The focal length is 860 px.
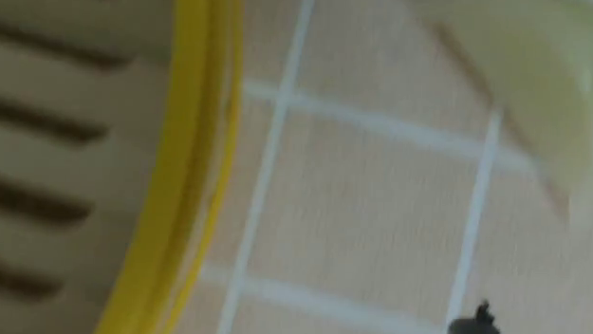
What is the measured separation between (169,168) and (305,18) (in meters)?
0.08

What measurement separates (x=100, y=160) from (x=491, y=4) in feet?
0.31

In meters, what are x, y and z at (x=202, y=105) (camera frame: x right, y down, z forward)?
(-0.015, -0.010, 0.138)

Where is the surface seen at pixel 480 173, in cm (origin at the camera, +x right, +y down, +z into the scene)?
(4.2, 0.1, 19.8)

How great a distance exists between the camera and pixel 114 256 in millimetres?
161

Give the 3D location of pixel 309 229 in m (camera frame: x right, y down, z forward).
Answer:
(0.003, 0.014, 0.195)

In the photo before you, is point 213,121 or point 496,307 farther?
point 496,307

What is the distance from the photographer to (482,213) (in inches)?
7.77

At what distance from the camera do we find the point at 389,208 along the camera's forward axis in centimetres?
19.7

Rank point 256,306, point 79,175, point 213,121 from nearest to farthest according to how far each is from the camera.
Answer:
point 213,121 < point 79,175 < point 256,306

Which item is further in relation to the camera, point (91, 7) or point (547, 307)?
point (547, 307)

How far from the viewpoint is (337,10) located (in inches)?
7.88

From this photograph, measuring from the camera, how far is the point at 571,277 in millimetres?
197

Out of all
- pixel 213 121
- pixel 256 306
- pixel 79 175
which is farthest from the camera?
pixel 256 306

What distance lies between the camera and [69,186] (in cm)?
16.2

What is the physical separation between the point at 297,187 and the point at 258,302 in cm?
2.7

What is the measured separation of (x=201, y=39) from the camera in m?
0.14

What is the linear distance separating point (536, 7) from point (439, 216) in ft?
0.17

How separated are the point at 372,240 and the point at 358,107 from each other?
0.101 ft

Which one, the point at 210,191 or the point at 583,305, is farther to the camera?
the point at 583,305

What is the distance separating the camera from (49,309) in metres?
0.16

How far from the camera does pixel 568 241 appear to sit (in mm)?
197

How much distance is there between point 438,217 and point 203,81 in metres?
0.08
